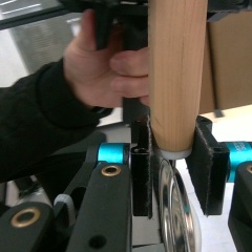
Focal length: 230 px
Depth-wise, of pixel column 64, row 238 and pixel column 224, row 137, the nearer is pixel column 64, row 238.
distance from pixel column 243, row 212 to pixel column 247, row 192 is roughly 1 centimeter
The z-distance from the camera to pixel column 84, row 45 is 20 centimeters.
